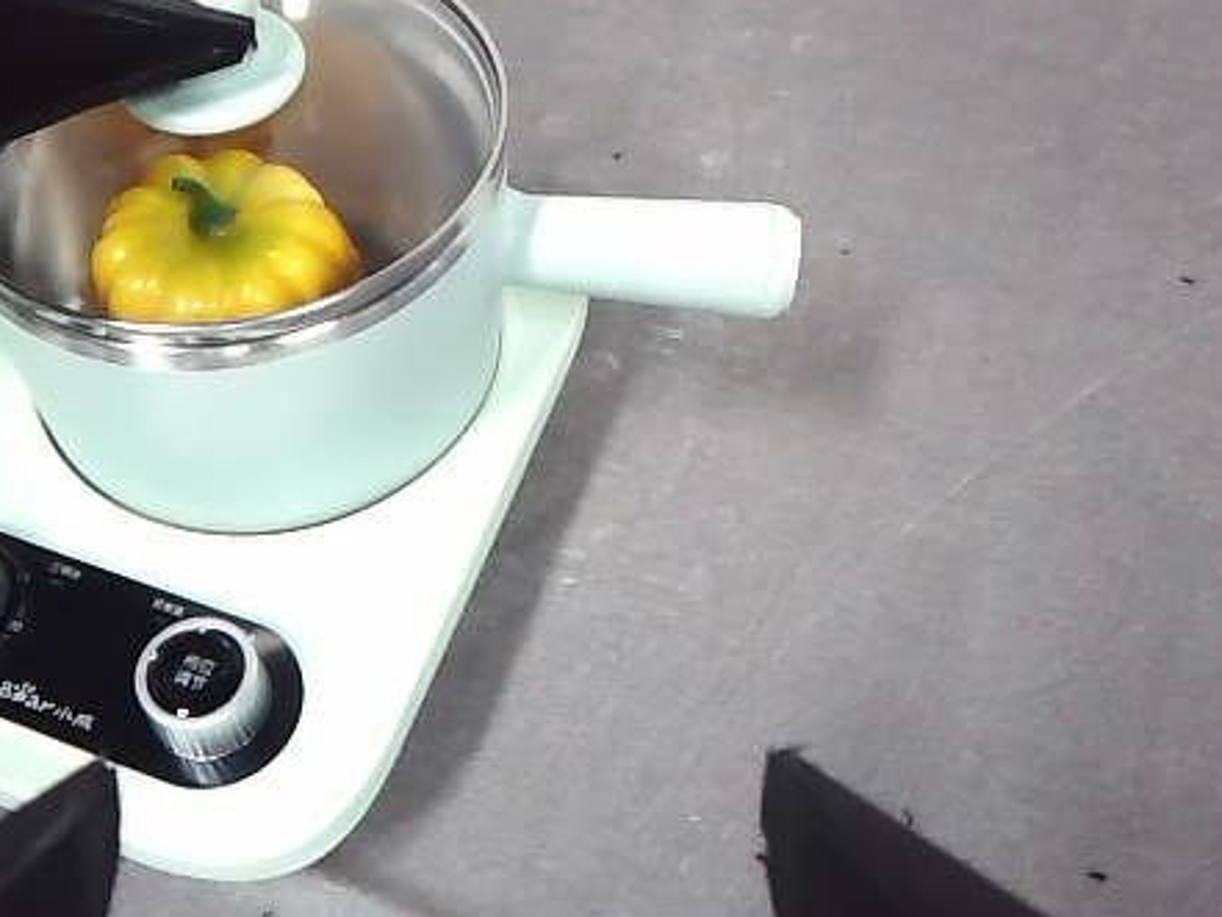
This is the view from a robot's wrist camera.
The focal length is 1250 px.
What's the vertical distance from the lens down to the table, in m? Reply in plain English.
It's 0.371 metres up.
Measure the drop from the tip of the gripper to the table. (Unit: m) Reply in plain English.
The drop is 0.252 metres.
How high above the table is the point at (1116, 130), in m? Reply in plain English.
Its height is 0.000 metres.
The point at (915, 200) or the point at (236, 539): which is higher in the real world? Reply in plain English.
The point at (236, 539) is higher.
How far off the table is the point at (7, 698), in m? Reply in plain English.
Its height is 0.056 metres.
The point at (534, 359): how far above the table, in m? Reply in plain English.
It's 0.054 metres up.
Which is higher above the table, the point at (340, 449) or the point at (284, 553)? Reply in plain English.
The point at (340, 449) is higher.
